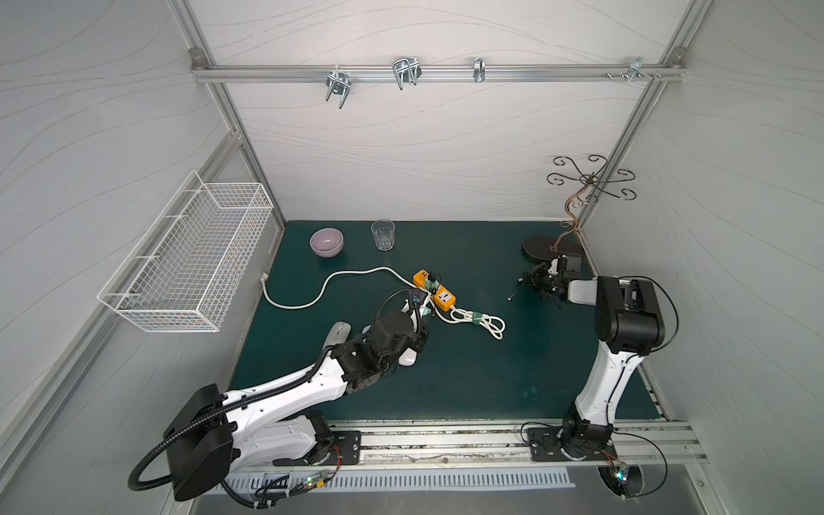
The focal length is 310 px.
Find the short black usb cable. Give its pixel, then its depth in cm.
(510, 298), 101.8 cm
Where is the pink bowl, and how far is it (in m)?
(326, 242), 1.130 m
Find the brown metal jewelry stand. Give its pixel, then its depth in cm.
(558, 250), 113.9 cm
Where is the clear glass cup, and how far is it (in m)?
(383, 230), 1.159 m
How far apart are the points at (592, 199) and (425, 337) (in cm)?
87.3
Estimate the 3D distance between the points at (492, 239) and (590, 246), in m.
0.410
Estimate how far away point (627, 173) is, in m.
0.920
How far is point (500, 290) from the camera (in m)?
1.016
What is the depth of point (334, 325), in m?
0.939
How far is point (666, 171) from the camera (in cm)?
84.9
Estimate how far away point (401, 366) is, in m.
0.875
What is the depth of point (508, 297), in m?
1.018
